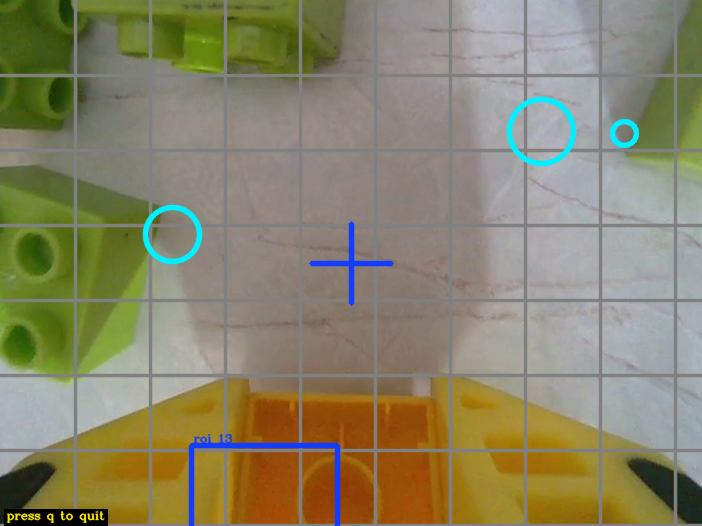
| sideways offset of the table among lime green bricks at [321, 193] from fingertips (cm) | 0.3 left |
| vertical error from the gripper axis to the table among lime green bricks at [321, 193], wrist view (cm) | 3.1 up |
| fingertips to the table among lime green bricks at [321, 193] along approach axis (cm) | 2.2 |
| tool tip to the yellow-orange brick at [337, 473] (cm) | 1.3 |
